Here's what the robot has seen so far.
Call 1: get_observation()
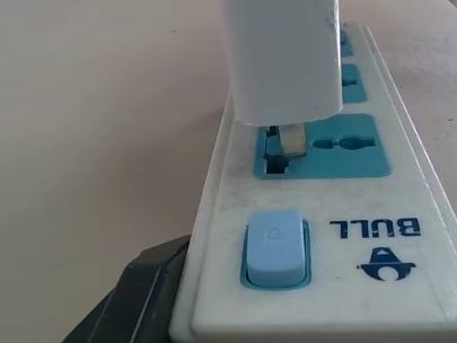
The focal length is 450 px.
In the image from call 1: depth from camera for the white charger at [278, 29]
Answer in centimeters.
Around 8.2 centimetres.
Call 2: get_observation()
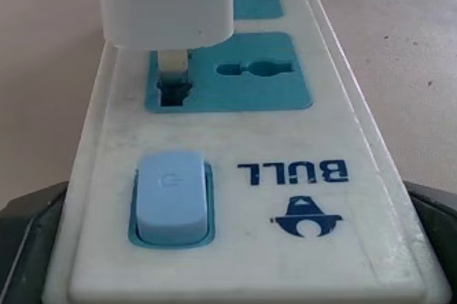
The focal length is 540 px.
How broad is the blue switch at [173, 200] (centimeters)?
Around 1.2 centimetres.
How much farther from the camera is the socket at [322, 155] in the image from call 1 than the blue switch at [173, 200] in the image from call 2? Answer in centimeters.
3.2 centimetres.
